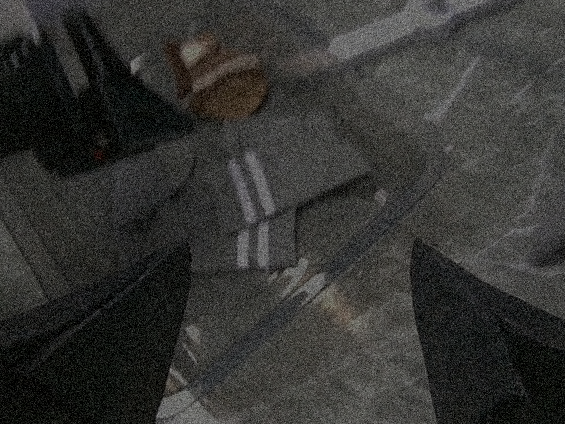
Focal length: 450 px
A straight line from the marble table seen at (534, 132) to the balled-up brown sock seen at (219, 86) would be 33 centimetres long.
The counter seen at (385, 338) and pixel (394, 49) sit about 32 centimetres from each other.
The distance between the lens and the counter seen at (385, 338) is 38 centimetres.
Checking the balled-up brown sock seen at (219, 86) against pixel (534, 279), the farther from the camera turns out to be the balled-up brown sock seen at (219, 86).
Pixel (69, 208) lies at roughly 49 centimetres from the camera.
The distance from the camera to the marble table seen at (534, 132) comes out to 43 centimetres.
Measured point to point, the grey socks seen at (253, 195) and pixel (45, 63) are 20 centimetres apart.
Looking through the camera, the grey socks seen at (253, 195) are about 44 centimetres away.
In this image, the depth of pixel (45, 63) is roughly 30 centimetres.
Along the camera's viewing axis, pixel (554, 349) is 6 centimetres out.
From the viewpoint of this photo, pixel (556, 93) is 45 centimetres away.
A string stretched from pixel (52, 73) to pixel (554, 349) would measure 33 centimetres.
